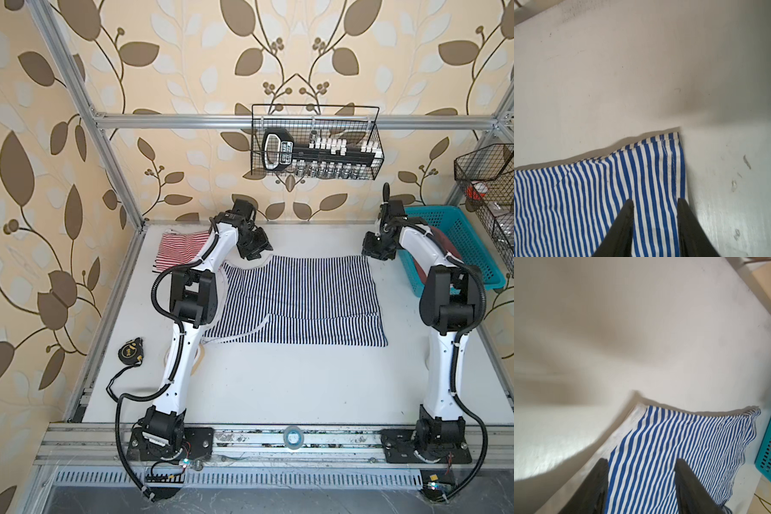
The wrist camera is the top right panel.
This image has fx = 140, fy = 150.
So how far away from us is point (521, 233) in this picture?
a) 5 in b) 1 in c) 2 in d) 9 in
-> d
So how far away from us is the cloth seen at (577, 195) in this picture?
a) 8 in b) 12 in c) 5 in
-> a
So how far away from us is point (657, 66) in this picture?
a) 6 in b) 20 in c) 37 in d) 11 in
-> a
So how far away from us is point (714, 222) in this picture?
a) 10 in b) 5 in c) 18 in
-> b
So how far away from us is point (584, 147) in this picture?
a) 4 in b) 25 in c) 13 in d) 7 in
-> d
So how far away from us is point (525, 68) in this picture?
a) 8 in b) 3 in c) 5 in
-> a
